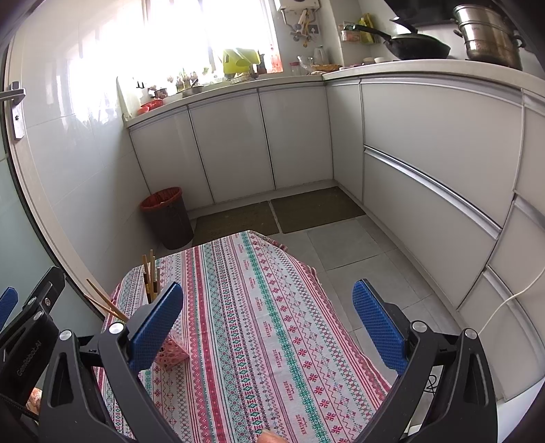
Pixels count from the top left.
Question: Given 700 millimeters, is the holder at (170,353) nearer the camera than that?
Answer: Yes

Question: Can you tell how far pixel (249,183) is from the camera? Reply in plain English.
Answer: Its depth is about 1283 millimeters.

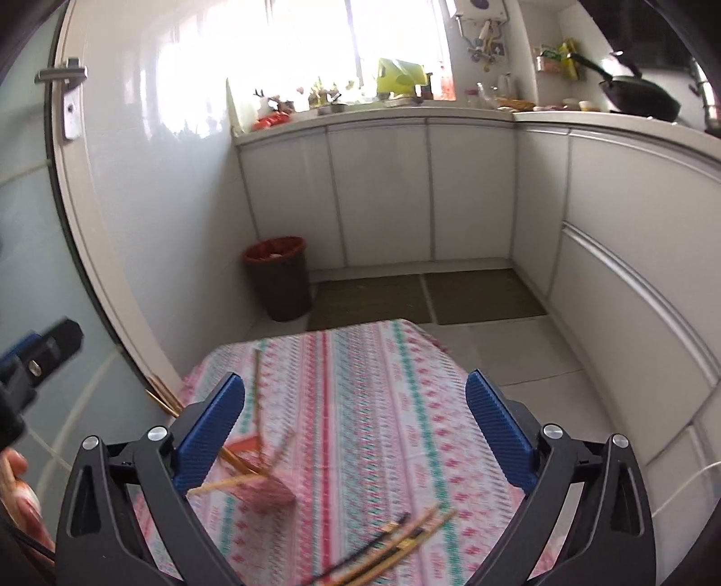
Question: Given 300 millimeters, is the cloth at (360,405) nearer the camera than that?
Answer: No

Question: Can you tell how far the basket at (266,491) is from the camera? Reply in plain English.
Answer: Its depth is about 270 millimeters.

